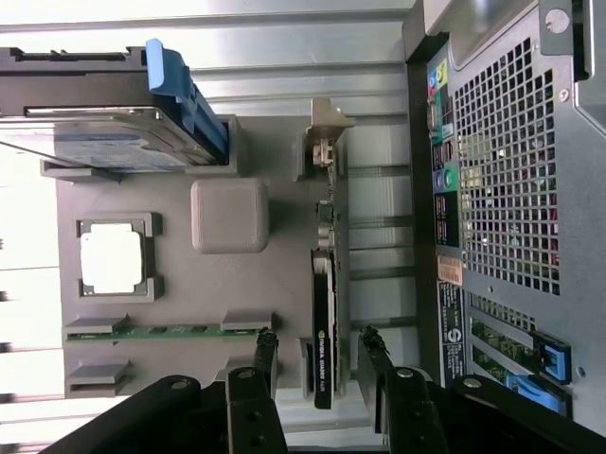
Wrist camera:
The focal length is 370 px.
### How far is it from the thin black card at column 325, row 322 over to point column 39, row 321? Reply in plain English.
The vector from the thin black card at column 325, row 322 to point column 39, row 321 has a length of 22.9 centimeters.

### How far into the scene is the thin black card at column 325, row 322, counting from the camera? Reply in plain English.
From the look of it, the thin black card at column 325, row 322 is 21.1 centimeters from the camera.

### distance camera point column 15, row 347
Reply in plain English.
Relative to the camera, point column 15, row 347 sits at a depth of 28.6 centimeters.

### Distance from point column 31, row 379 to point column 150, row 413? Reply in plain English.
The Euclidean distance from point column 150, row 413 to point column 31, row 379 measures 27.9 centimeters.

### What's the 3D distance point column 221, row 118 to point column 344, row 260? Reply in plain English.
Between point column 221, row 118 and point column 344, row 260, the distance is 13.5 centimeters.

